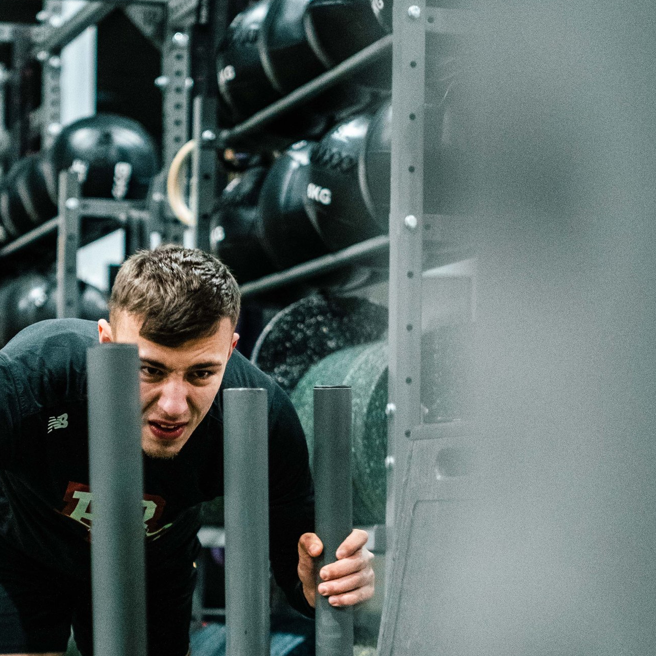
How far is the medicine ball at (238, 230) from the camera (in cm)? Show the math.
Edges: (237, 174), (246, 281)
Physical size ≈ 27.2 cm
Apparent size = √((246 − 237)² + (281 − 174)²) = 107 px
Focal length ≈ 1650 px
Depth = focal length × physical size / apparent size = 1650 × 27.2 / 107 = 419.4 cm
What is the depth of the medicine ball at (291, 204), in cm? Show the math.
Edges: (283, 152), (298, 265)
Physical size ≈ 26.9 cm
Apparent size = √((298 − 283)² + (265 − 152)²) = 114 px
Depth = focal length × physical size / apparent size = 1650 × 26.9 / 114 = 389.3 cm
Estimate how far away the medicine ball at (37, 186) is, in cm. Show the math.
Edges: (31, 154), (41, 223)
Physical size ≈ 26.3 cm
Apparent size = √((41 − 31)² + (223 − 154)²) = 70 px
Depth = focal length × physical size / apparent size = 1650 × 26.3 / 70 = 619.9 cm
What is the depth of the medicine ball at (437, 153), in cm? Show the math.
Edges: (431, 80), (431, 213)
Physical size ≈ 23.5 cm
Apparent size = 213 − 80 = 133 px
Depth = focal length × physical size / apparent size = 1650 × 23.5 / 133 = 291.5 cm
